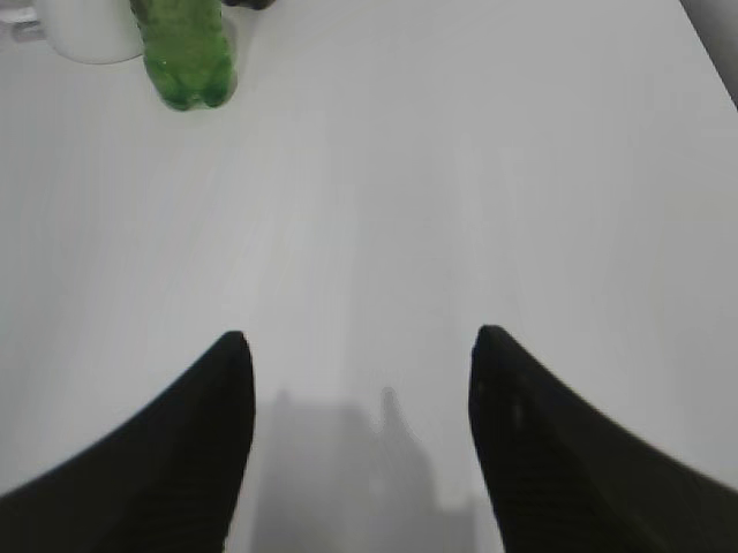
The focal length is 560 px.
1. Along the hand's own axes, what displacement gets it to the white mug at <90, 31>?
left: 0.182 meters, up: 0.051 meters, forward: 0.324 meters
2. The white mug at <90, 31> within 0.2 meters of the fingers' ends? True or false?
false
